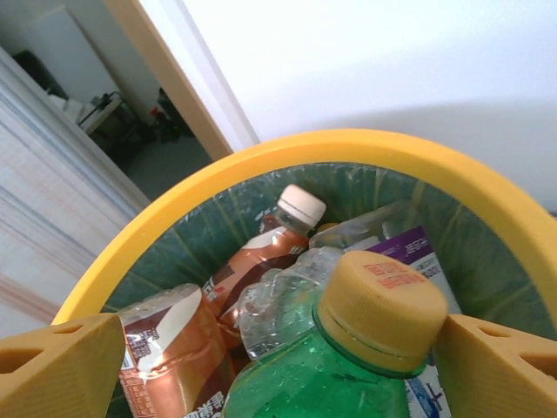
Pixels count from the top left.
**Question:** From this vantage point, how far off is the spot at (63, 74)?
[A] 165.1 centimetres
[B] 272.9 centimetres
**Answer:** B

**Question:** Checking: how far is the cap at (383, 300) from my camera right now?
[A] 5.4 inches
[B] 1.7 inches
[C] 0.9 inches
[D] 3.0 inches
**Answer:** D

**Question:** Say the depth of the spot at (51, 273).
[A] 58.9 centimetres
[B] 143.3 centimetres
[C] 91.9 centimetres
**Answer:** A

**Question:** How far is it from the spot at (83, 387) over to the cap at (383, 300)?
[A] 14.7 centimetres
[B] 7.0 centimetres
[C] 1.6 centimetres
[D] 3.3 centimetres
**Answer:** B

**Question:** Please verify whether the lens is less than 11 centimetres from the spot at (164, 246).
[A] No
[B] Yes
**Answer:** A

